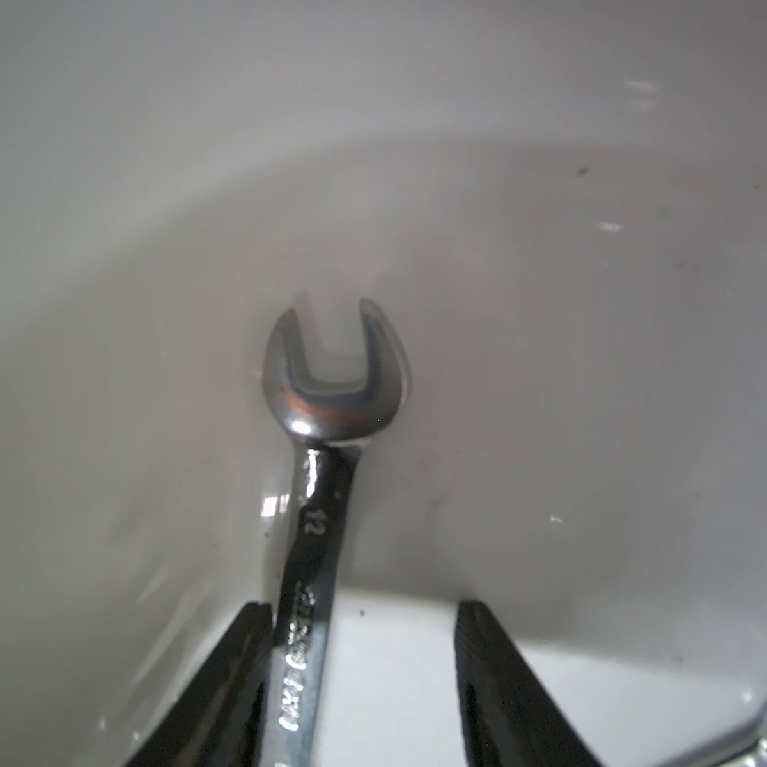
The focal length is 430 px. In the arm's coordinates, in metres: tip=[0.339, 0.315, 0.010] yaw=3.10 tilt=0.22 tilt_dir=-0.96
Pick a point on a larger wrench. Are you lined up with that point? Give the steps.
Larger wrench: pixel (325, 505)
Going straight down, the gripper lands at: (358, 617)
Error right in the picture ≈ -0.007 m
Error up in the picture ≈ 0.028 m
Picture right, in the arm's axes = (cos(yaw), sin(yaw)) = (cos(3.10), sin(3.10)) = (-0.999, 0.042)
Picture up, in the arm's axes = (-sin(yaw), cos(yaw)) = (-0.042, -0.999)
Move = error right · picture right + error up · picture up = -0.007 · (-0.999, 0.042) + 0.028 · (-0.042, -0.999) = (0.006, -0.028) m
New position = tip + move = (0.339, 0.315) + (0.006, -0.028) = (0.345, 0.287) m
Distance to move = √(0.006² + (-0.028)²) = 0.029 m
Lined up (within 0.02 m)? 0.029 ≥ 0.02, so no
